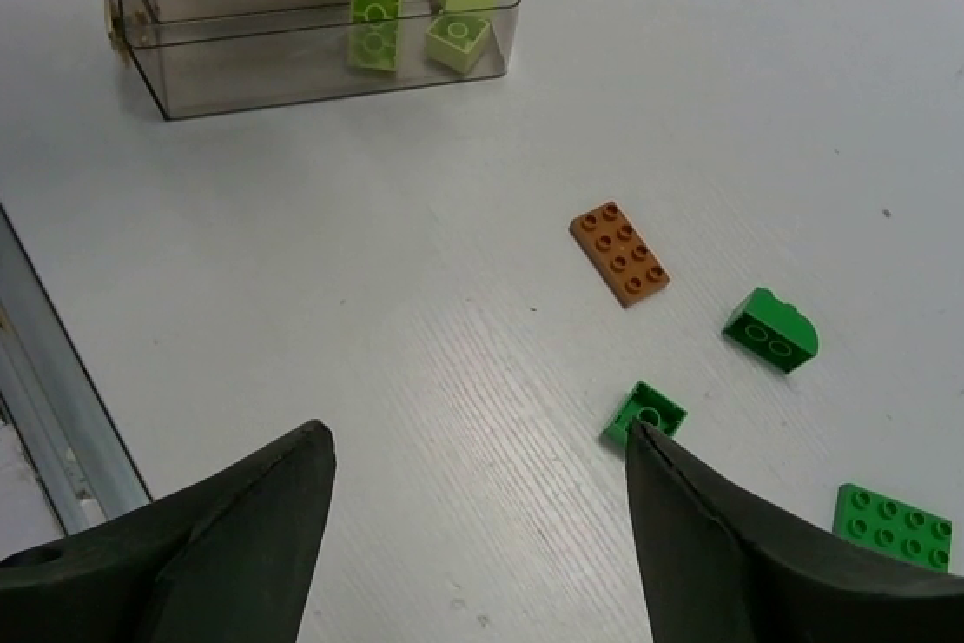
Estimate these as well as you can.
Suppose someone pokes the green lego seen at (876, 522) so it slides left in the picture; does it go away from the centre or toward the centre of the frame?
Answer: toward the centre
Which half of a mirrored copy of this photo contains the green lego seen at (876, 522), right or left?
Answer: left
